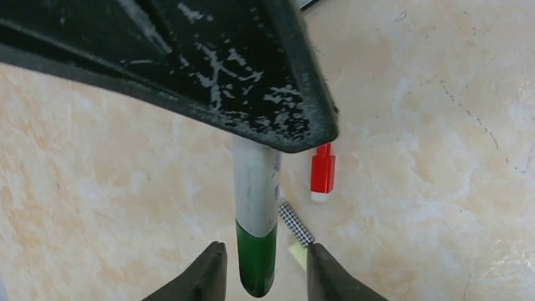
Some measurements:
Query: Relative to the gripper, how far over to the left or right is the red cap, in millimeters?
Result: 36 millimeters right
